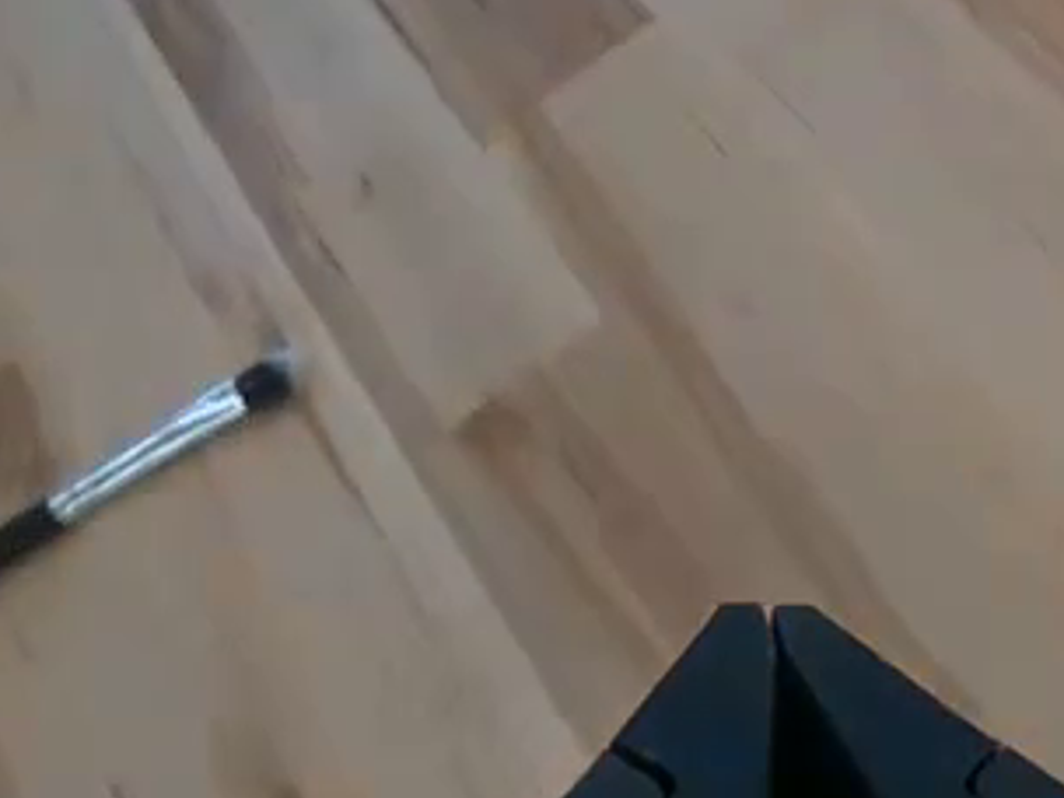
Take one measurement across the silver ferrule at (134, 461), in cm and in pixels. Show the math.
Actual size ≈ 4.2 cm
Edge pixels: (51, 513), (241, 394)
Apparent size = √((241 - 51)² + (513 - 394)²) = 224 px
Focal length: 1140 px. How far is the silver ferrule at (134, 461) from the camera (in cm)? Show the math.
Depth = focal length · actual size / apparent size = 1140 · 4.2 / 224 = 21.4 cm
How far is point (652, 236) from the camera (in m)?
0.209
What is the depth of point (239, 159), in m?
0.236
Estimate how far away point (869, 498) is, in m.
0.184
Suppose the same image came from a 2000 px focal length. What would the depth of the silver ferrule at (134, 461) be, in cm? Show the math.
Depth = focal length · actual size / apparent size = 2000 · 4.2 / 224 = 37.5 cm
